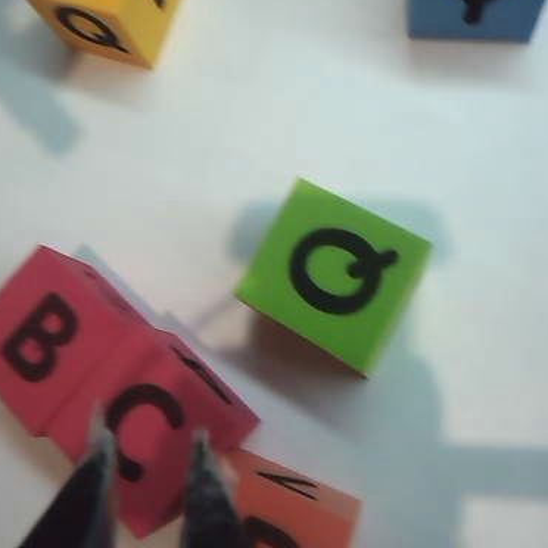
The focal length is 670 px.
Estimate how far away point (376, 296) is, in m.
0.225
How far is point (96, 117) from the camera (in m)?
0.328
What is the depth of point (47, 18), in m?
0.315
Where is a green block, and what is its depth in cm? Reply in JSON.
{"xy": [335, 271], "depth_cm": 23.1}
